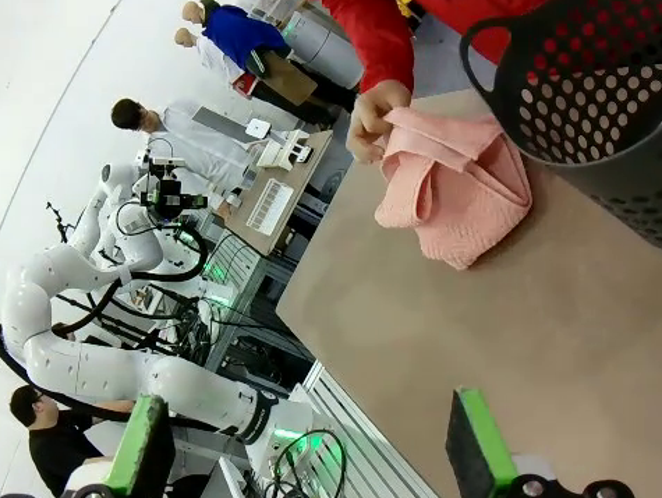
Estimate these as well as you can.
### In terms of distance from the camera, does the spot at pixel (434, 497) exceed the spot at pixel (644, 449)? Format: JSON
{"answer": true}

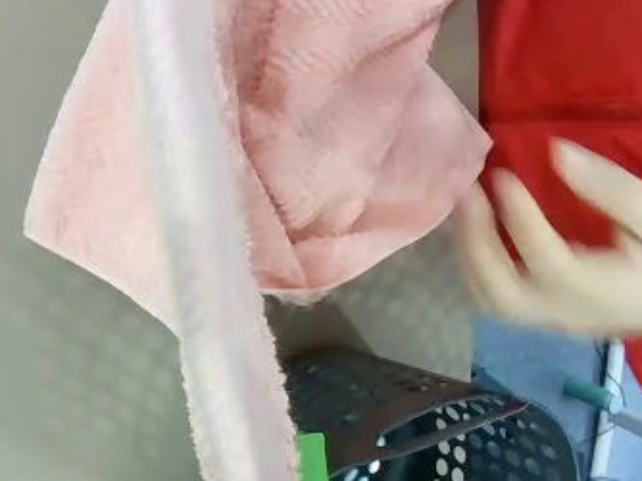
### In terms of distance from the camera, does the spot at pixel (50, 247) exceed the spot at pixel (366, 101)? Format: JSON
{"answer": false}

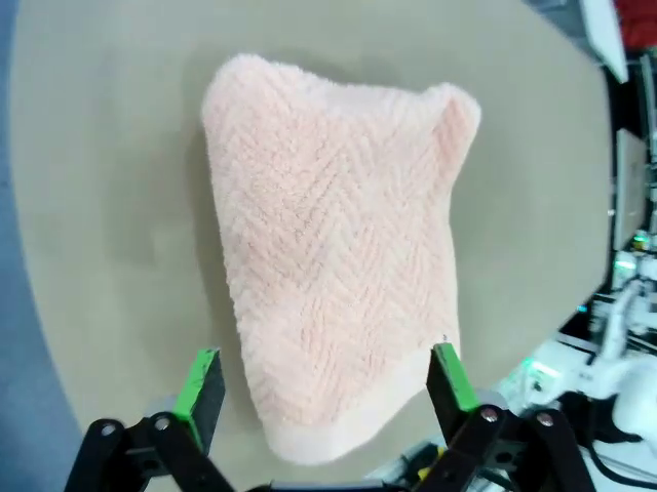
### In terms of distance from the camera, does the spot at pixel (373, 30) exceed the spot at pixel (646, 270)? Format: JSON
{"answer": false}

